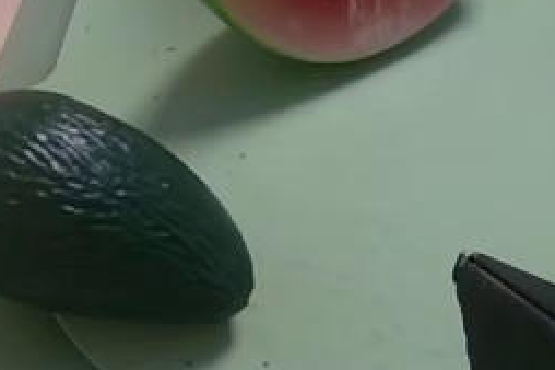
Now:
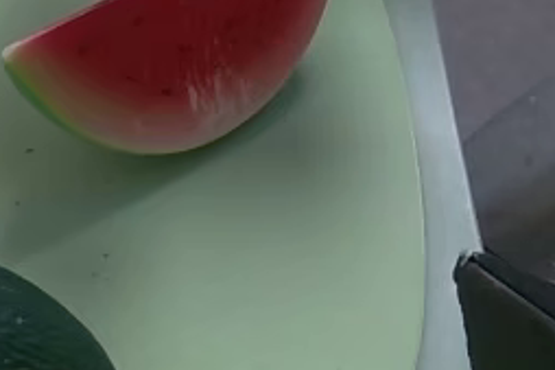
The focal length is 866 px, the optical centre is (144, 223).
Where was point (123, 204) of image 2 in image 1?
[264, 110]
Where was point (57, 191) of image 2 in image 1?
[198, 90]
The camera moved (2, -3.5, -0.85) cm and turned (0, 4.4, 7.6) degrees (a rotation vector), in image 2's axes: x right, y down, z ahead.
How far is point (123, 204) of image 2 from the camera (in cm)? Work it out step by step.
Same point in image 1: (264, 110)
Lens distortion: small
Corrected for the turn = (264, 110) rotated by (0, -4.4, -7.6) degrees = (181, 100)
Parallax in y = 100 - 204 = -104 px
Pixels from centre = 100 - 223 = -123 px
Depth = (focal length × move down - pixels from centre × move ahead) / parallax = (866 × (-3.5) - (-123) × (-0.85)) / (-104) = (-3031 - 104.55) / (-104) = -3135.55 / (-104) = 30.1 cm
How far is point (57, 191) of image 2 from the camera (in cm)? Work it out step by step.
Same point in image 1: (198, 90)
Lens distortion: small
Corrected for the turn = (198, 90) rotated by (0, -4.4, -7.6) degrees = (114, 89)
Parallax in y = 89 - 191 = -102 px
Pixels from centre = 89 - 223 = -134 px
Depth = (focal length × move down - pixels from centre × move ahead) / parallax = (866 × (-3.5) - (-134) × (-0.85)) / (-102) = (-3031 - 113.9) / (-102) = -3144.9 / (-102) = 30.8 cm
